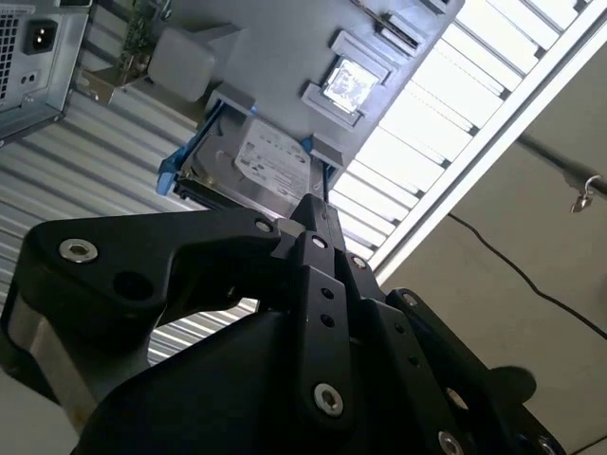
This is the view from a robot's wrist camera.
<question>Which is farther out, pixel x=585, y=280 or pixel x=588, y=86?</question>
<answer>Pixel x=585, y=280</answer>
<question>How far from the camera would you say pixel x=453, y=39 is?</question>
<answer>31.4 centimetres</answer>
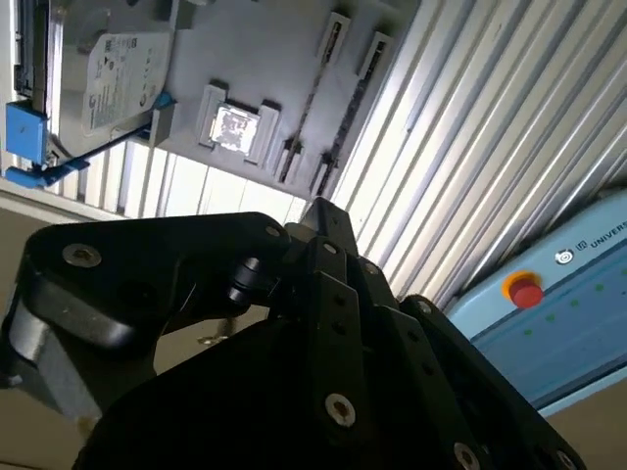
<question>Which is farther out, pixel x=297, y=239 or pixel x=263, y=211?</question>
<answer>Pixel x=263, y=211</answer>
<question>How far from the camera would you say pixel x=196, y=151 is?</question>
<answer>35.5 centimetres</answer>
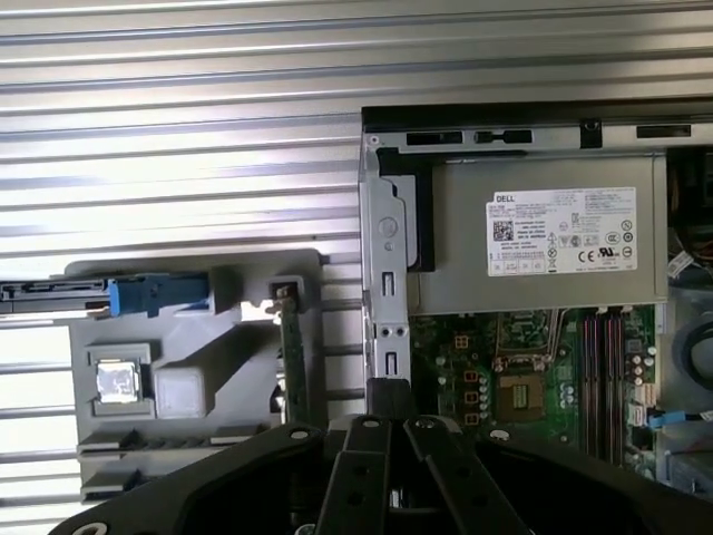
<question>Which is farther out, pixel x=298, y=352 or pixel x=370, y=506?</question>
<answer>Pixel x=298, y=352</answer>
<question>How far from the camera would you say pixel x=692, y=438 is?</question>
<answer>38.9 centimetres</answer>
